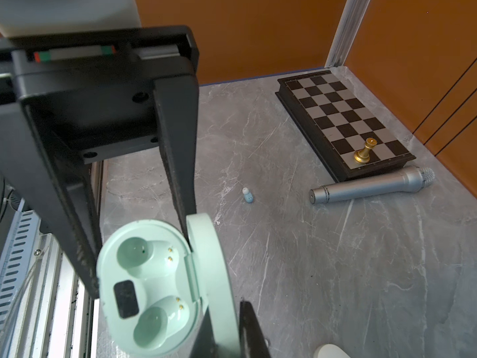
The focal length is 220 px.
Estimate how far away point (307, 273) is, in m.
0.354
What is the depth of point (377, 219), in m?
0.409
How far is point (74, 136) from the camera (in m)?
0.120
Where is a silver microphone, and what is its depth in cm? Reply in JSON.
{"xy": [408, 179], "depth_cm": 41.1}
